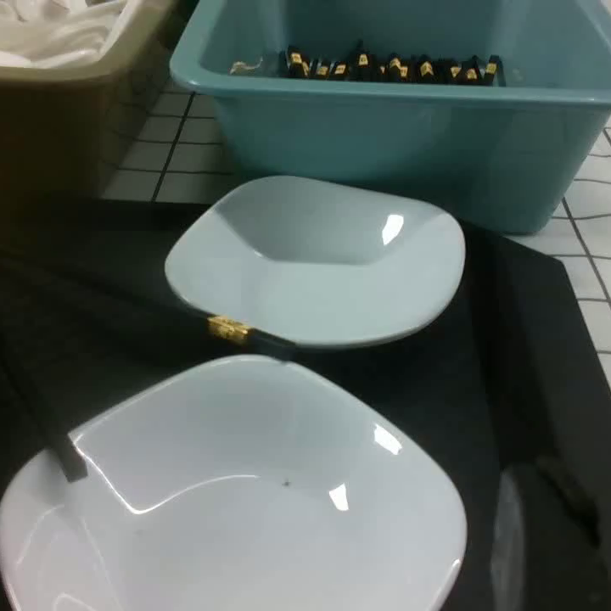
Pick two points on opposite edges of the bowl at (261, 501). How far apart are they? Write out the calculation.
Physical size ~ 14.0 cm
Edge pixels: (11, 483), (451, 483)
Apparent size = 451 - 11 = 440 px
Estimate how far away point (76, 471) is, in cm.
25.0
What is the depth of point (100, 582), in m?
0.239
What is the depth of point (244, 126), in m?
0.376
